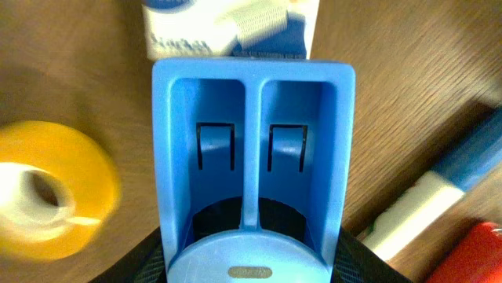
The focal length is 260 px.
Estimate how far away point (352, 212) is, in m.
0.123
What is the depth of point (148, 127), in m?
0.105
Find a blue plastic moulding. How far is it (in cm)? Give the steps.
Position in the image: (253, 116)
Opposite edges: (155, 170), (347, 170)
Apparent span = 347 - 155 = 192 px
Physical span ≈ 4.9 cm
Distance = focal length * physical span / apparent span = 260 * 4.9 / 192 = 6.6 cm
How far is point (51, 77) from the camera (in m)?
0.097
